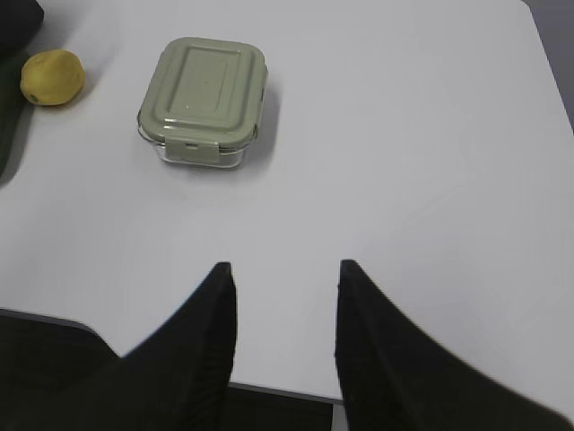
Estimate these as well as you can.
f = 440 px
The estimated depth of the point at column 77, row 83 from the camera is 45 centimeters.
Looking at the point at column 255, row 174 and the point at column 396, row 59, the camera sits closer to the point at column 255, row 174.
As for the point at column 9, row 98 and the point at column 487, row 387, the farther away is the point at column 9, row 98.
